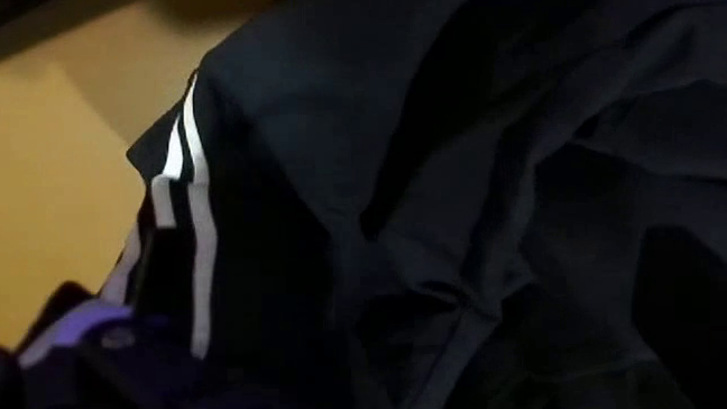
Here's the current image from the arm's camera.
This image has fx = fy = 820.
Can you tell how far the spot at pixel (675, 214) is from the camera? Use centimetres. 29.7 centimeters
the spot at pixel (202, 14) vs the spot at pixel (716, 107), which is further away the spot at pixel (202, 14)
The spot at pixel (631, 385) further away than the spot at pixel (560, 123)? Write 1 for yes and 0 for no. 1
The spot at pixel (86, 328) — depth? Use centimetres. 11.5 centimeters
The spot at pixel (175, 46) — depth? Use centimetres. 56.0 centimeters
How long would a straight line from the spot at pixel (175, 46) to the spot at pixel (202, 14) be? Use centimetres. 2.9 centimeters
